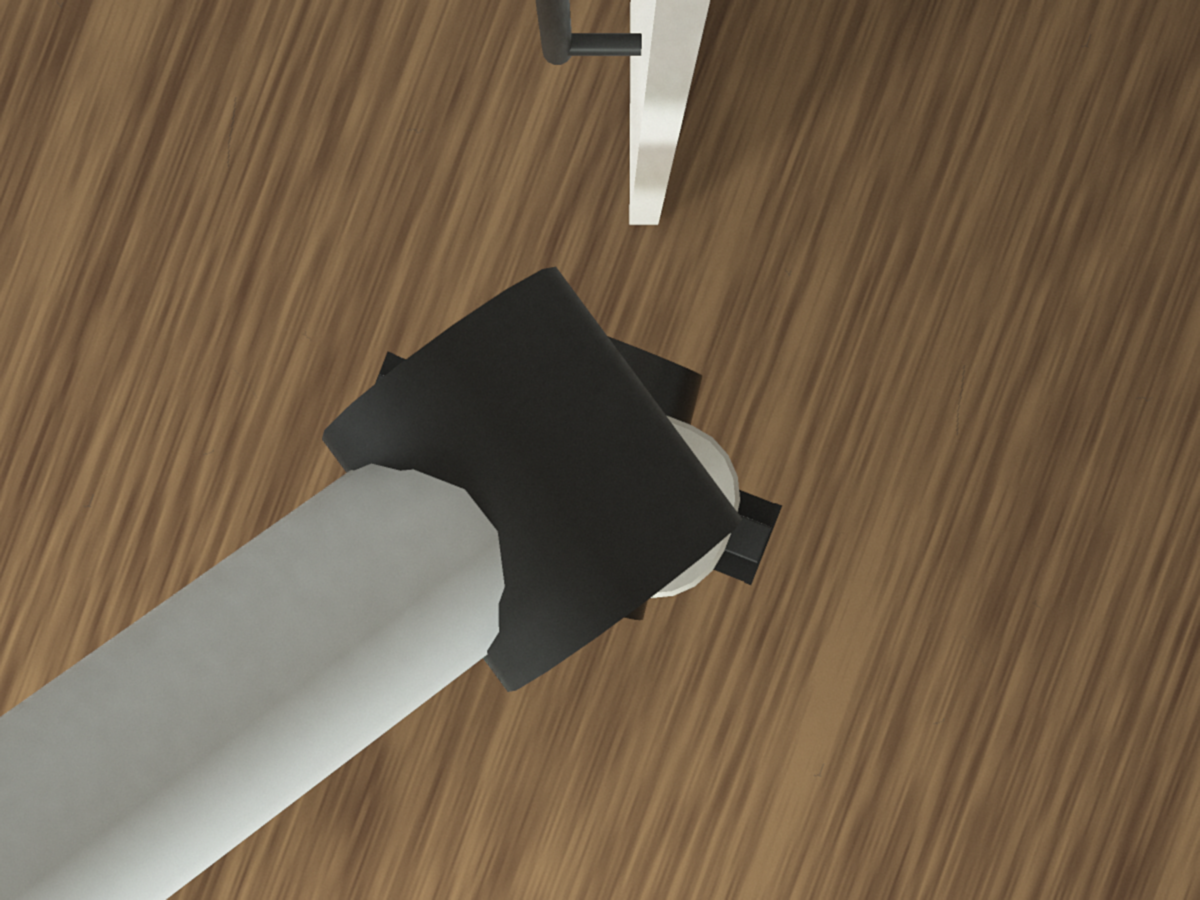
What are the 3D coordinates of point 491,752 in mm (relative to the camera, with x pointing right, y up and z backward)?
(-54, -149, -1003)

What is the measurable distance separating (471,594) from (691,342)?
0.578m

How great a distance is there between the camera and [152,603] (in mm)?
1004

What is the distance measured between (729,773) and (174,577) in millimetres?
290

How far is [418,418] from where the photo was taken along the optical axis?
1.438 feet

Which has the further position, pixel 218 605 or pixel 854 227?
pixel 854 227

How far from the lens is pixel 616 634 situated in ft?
3.292

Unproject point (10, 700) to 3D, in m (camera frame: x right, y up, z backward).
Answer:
(-0.291, -0.124, -1.003)

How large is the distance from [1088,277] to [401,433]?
63.8 centimetres

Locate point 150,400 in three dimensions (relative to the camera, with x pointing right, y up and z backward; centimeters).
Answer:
(-22.2, 2.4, -100.5)

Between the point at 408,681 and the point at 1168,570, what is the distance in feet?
2.140

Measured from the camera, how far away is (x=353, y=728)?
0.432m

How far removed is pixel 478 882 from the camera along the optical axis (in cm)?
100.2

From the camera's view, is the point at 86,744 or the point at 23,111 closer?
the point at 86,744

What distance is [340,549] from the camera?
16.99 inches

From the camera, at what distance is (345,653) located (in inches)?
16.74

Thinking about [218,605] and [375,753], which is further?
[375,753]

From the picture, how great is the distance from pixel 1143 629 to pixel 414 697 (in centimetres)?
64.2

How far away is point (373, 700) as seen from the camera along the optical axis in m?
0.432

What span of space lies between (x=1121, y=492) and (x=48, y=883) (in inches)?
27.88

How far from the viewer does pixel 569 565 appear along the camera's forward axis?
436mm
